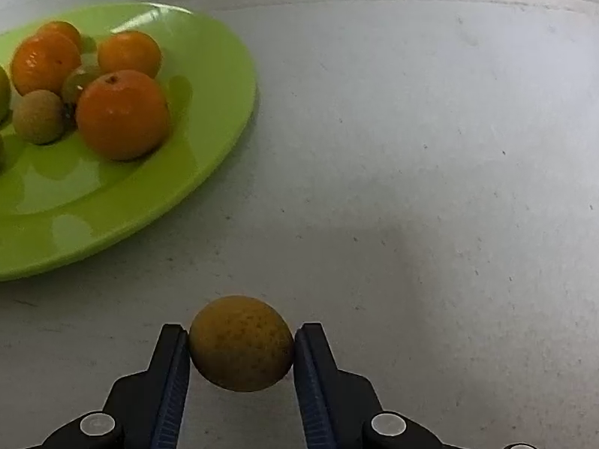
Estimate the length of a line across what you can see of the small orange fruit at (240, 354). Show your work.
Actual size ≈ 2.6 cm
Edges: (240, 295), (240, 392)
Size in pixels = 392 - 295 = 97 px
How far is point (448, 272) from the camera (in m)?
0.164
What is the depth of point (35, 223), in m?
0.181
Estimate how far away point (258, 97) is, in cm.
24.0
